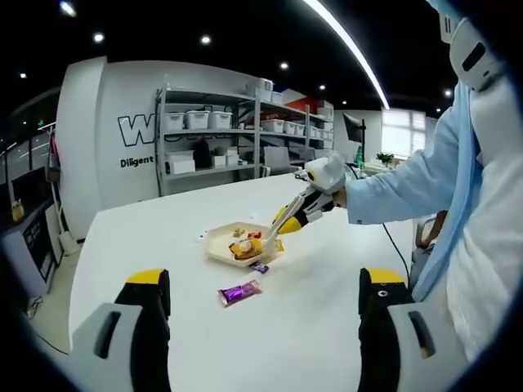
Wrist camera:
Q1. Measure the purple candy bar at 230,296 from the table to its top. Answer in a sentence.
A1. I'd say 0.7 in.

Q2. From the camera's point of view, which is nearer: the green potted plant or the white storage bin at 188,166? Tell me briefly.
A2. Should be the white storage bin.

